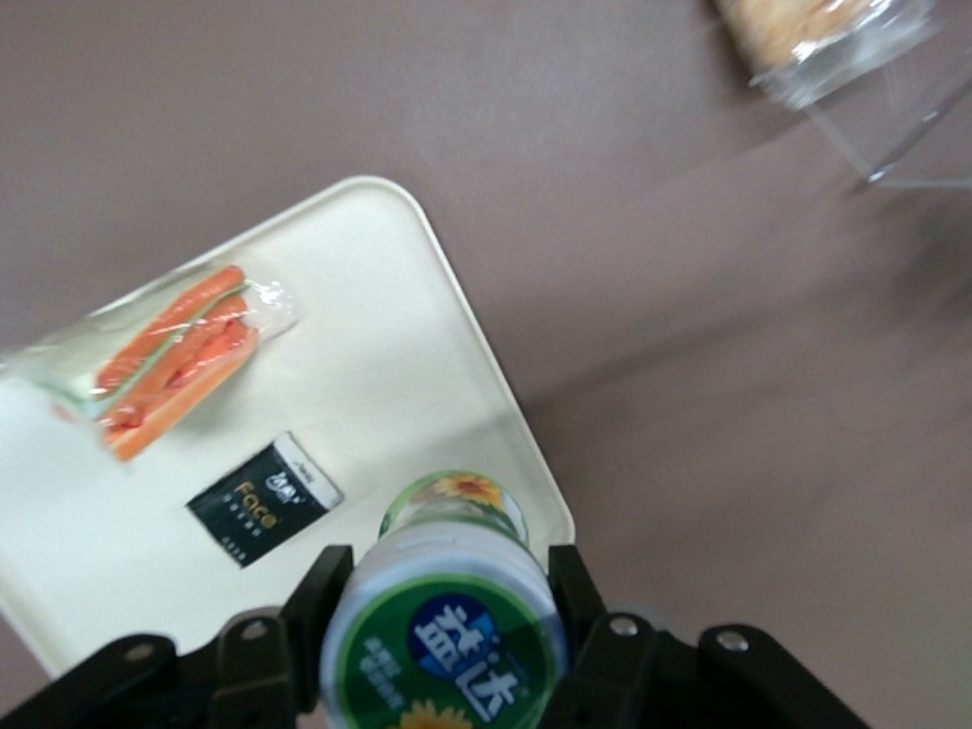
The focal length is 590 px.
If the camera image is displayed rotated a half-turn, which side, left or right, would the green gum be on relative to the black packet near (263, 498)?
A. right
B. left
B.
Pushing the black packet near (263, 498) over toward the green gum: left or right, camera view?
A. left
B. right
B.
A robot reported the black packet near (263, 498) as the more distant object compared with the green gum. Was that report accurate?
A. yes
B. no
A.
Treating the image as a 2D array with row 0 at the bottom, is the green gum in a higher-numbered row than the sandwich?
A. no
B. yes
A.
Would an on-camera flash light the black packet near (263, 498) more strongly than the green gum?
A. no
B. yes
A.
